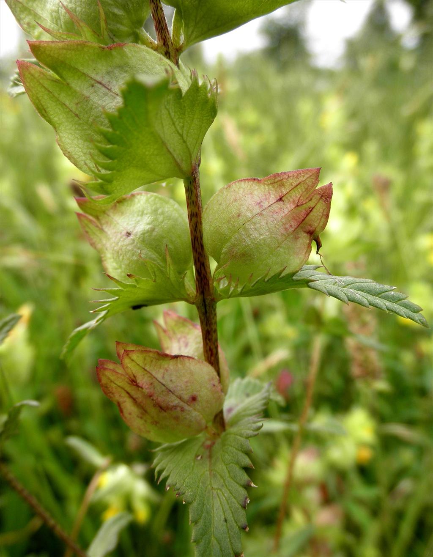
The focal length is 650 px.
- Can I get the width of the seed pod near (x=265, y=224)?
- 1.1 centimetres
